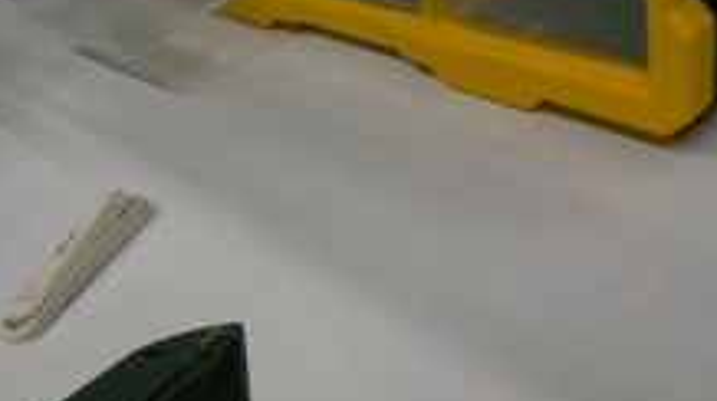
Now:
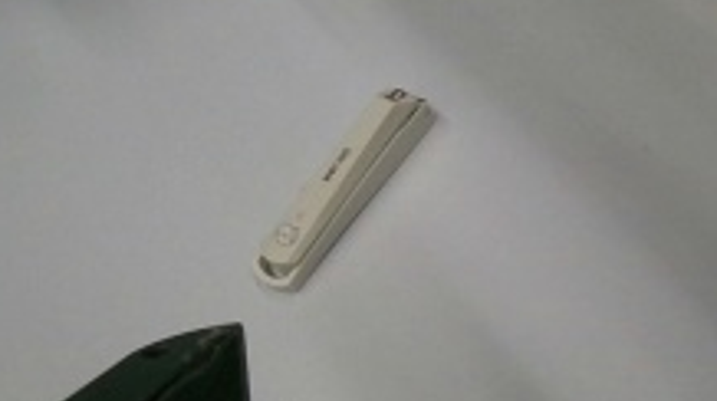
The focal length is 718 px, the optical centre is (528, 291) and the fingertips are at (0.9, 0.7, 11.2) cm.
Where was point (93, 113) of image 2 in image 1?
out of view
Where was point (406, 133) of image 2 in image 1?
[125, 221]
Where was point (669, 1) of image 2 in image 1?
[328, 111]
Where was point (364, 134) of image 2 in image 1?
[87, 220]
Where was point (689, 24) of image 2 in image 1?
[342, 121]
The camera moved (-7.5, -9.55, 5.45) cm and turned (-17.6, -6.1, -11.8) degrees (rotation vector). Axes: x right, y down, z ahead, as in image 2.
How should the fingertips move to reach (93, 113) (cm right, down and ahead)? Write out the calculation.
Same point in image 1: out of view, so can't triangulate
Depth ≈ 24.8 cm
Right of the camera ≈ -15.2 cm
Down from the camera ≈ -6.2 cm
From the fingertips = (right, down, depth) − fingertips = (-15.2, -6.2, 24.8) − (0.9, 0.7, 11.2) = (-16.1, -6.9, 13.6) cm
Would the fingertips close on that exact spot? no
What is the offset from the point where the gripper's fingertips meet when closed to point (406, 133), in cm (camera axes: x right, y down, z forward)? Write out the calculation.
Same point in image 1: (125, 221)
Lens distortion: small
Without the rotation = (125, 221) rotated by (17.6, 6.1, 11.8) degrees = (233, -85)
Parallax in y = -85 − 133 = -218 px
Pixels from centre = -85 − 291 = -376 px
Depth = (focal length × move down − pixels from centre × move ahead) / parallax = (718 × (-9.55) − (-376) × 5.45) / (-218) = (-6856.9 − (-2049.2)) / (-218) = -4807.7 / (-218) = 22.1 cm
Right of the camera = (x − centre x) × depth / focal length = (406 − 528) × 22.1 / 718 = -3.8 cm
Down from the camera = (y − centre y) × depth / focal length = (133 − 291) × 22.1 / 718 = -4.9 cm
From the fingertips = (right, down, depth) − fingertips = (-3.8, -4.9, 22.1) − (0.9, 0.7, 11.2) = (-4.7, -5.6, 10.9) cm
Would the fingertips close on that exact spot? no
